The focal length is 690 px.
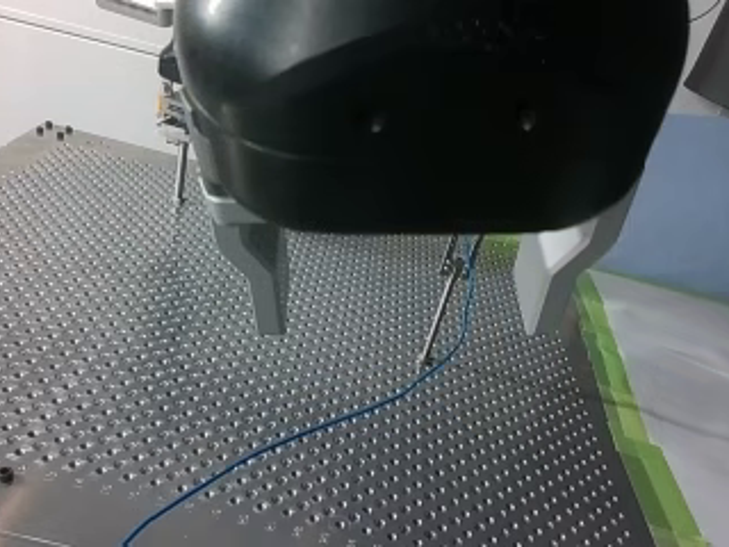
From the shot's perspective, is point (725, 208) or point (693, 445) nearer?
point (693, 445)

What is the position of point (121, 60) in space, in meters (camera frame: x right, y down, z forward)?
(-0.504, -0.442, 1.448)

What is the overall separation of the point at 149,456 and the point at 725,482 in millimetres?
546

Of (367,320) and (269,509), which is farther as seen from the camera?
(367,320)

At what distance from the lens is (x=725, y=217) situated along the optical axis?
128.1cm

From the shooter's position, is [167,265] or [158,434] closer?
[158,434]

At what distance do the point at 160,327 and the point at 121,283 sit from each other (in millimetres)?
85

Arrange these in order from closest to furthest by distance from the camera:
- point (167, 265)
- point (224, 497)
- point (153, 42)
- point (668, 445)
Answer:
point (224, 497) < point (668, 445) < point (167, 265) < point (153, 42)

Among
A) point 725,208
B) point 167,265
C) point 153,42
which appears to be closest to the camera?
point 167,265

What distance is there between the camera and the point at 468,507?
559 millimetres

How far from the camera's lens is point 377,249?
0.948m

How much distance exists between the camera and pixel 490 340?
804 mm

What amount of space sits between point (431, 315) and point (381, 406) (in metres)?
0.204

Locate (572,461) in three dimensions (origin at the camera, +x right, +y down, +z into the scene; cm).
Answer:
(19.4, 17.6, 64.6)

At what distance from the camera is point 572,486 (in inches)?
24.15

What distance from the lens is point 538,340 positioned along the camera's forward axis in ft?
2.723

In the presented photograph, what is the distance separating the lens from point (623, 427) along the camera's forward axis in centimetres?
71.5

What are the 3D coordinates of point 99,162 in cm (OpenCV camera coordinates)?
(-37.2, -15.5, 97.2)

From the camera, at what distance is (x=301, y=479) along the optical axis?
541 millimetres

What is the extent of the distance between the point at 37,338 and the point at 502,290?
573 millimetres

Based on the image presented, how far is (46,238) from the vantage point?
76.3cm

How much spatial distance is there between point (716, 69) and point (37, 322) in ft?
4.783

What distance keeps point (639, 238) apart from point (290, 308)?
77.3 centimetres
